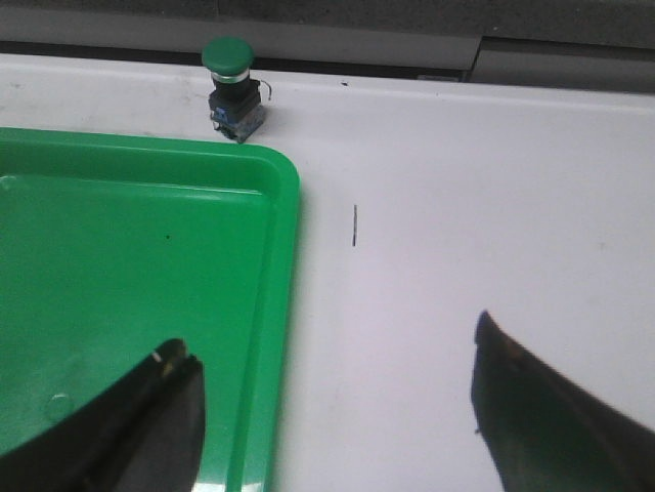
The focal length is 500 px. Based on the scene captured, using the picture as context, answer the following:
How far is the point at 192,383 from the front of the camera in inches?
4.25

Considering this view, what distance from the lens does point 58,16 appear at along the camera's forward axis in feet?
1.448

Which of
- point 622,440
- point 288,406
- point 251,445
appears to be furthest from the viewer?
point 288,406

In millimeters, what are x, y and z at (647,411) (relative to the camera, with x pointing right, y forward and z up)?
(199, 313, -109)

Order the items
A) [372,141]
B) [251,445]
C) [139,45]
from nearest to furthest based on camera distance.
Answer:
[251,445] → [372,141] → [139,45]

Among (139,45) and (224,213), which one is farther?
(139,45)

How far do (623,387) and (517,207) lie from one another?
14.5 cm

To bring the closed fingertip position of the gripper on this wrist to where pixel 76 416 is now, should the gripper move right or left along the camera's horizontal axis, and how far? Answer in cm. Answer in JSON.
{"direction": "left", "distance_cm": 4.2}

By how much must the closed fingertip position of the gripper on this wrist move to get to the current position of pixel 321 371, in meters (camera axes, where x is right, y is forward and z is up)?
(-0.005, 0.201, -0.054)

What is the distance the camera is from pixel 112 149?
1.223ft

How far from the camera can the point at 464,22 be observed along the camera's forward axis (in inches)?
16.23

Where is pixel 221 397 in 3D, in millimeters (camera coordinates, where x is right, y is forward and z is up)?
(-62, 306, -98)

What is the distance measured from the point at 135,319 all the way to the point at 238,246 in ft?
0.275

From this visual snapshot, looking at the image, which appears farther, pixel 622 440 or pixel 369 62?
pixel 369 62

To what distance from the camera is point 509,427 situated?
3.73 inches

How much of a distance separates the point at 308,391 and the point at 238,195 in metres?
0.159

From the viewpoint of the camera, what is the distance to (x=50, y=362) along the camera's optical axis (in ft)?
1.029

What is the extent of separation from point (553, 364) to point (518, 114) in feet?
0.754

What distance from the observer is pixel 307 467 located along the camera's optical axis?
28.8cm

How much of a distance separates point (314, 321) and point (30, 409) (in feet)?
0.578

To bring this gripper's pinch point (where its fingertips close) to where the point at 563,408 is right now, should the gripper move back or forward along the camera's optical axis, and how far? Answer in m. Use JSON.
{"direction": "back", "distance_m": 0.038}

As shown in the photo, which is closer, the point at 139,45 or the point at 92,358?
the point at 92,358

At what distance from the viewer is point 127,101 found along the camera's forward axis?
443 mm

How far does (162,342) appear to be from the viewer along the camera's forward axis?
0.322 metres

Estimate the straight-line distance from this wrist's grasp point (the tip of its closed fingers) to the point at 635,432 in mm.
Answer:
61

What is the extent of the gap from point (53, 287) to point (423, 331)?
0.817 ft

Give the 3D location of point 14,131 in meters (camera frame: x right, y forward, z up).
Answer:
(-0.230, 0.377, 0.076)
